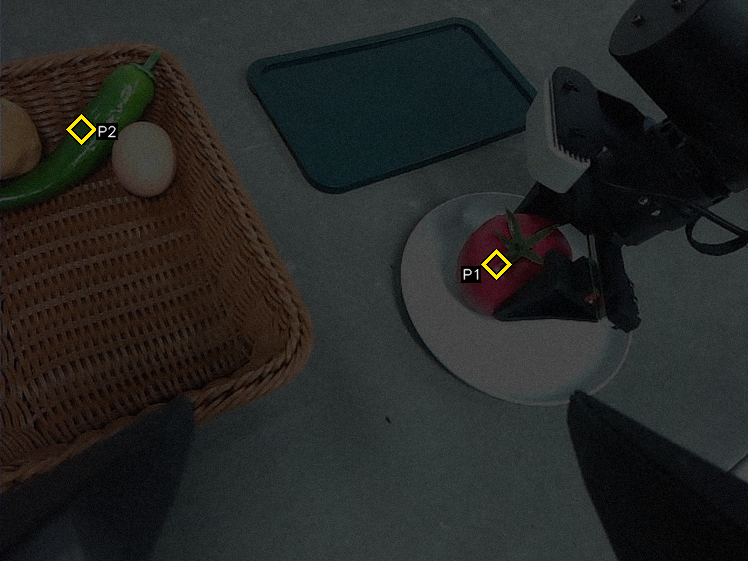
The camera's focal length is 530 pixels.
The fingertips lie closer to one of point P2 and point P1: point P1.
